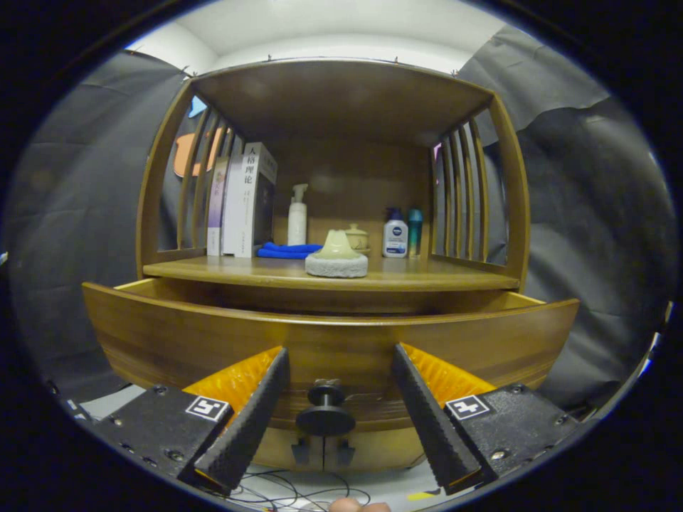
How far would I have to move to get from the drawer located at x=329, y=341 to the surface at x=497, y=160 in a straight line? Measure in inches. Roughly is fine. Leave out the unit. 44
Please report the distance between the lens and the surface at x=443, y=381. Measure in inches. Roughly is fine. Leave out the unit. 4
Give the depth of the drawer located at x=329, y=341 relative to the camera. Measure in inches. Roughly is fine. Leave out the unit. 6
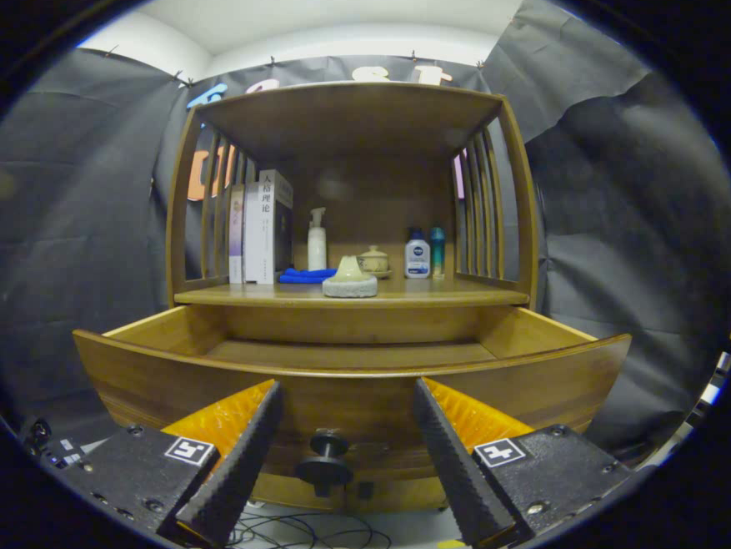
How far would I have to move to get from the surface at x=458, y=336 to the blue cloth located at x=305, y=275 in a straight line? Measure in inches. Roughly is fine. Leave out the unit. 13
Please report the distance between the lens and the small lidded pot located at x=373, y=260. Measure in inches. Roughly is fine. Leave out the unit. 24
Give the depth of the wooden drawer located at x=147, y=375 relative to the camera. Measure in inches. Roughly is fine. Leave out the unit. 6
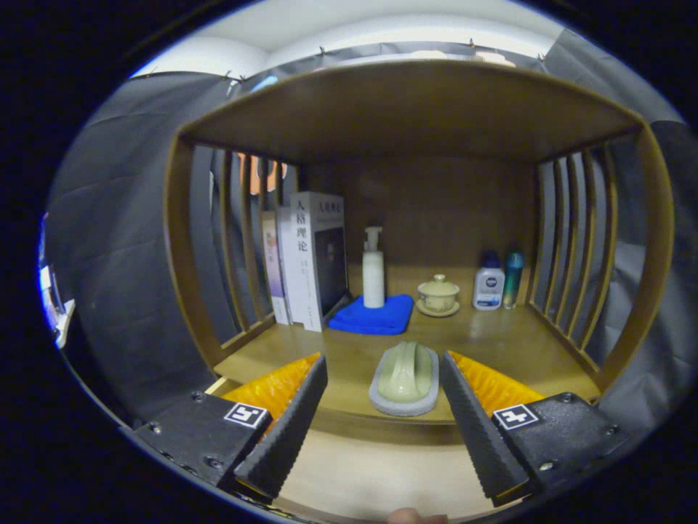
How far would I have to move to get from the blue cloth located at x=372, y=316 to the lidded cup located at x=438, y=295 in a straight line? Measure in inches. Roughly is fine. Leave out the unit. 5
Please report the distance between the lens and the surface at x=546, y=361. Measure in inches. Roughly is fine. Leave out the unit. 8
Give the depth of the white pump bottle located at x=373, y=269 relative to the camera. Measure in inches. Roughly is fine. Leave out the unit. 18
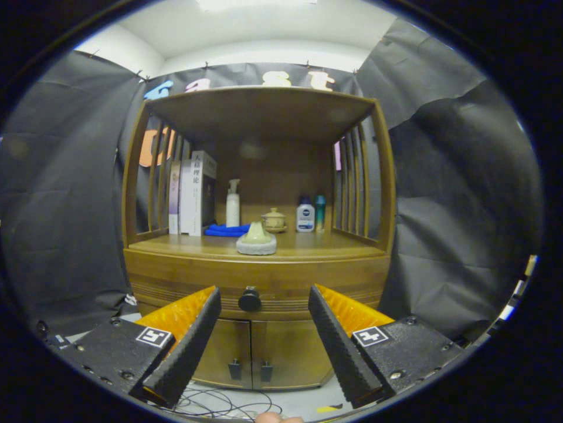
How far would I have to move to get from the blue cloth located at x=225, y=230 to the surface at x=151, y=121 in a straight line? Measure in inches. Roughly is fine. Leave out the unit. 45
Please report the distance between the lens and the round dark knob located at x=249, y=301. Measure in inches. Roughly is fine. Leave out the unit. 10
Give the depth of the surface at x=163, y=156 relative to the camera. Measure in inches. Roughly is fine. Leave out the unit. 17
